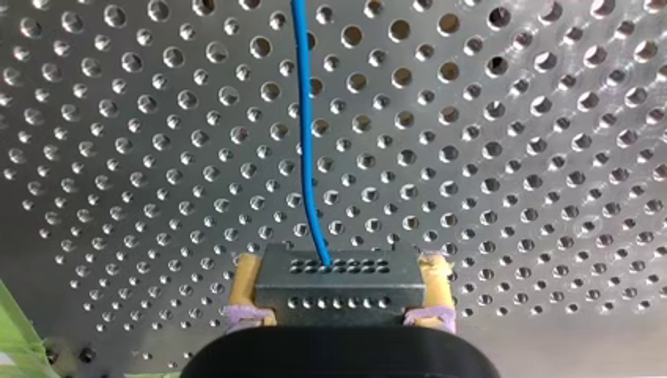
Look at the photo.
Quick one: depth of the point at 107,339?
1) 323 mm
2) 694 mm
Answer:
1
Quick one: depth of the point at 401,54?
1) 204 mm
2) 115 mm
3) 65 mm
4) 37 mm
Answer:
1
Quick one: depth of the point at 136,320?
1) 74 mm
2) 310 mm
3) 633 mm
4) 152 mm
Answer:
2
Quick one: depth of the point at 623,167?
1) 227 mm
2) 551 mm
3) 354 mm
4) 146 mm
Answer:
1
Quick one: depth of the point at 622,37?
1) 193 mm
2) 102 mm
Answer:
1
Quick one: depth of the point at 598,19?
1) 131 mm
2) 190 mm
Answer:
2
